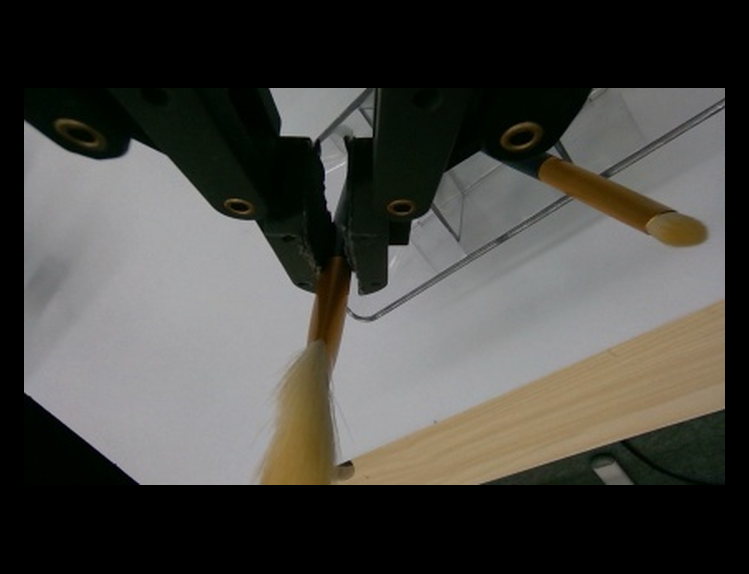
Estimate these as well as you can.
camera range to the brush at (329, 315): 8.9 cm
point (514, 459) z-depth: 31.1 cm
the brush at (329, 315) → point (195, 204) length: 20.4 cm
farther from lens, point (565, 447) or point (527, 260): Point (565, 447)
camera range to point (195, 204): 24.7 cm
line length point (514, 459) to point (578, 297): 17.4 cm
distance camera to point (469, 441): 31.3 cm
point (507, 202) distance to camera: 19.9 cm
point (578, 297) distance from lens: 21.4 cm
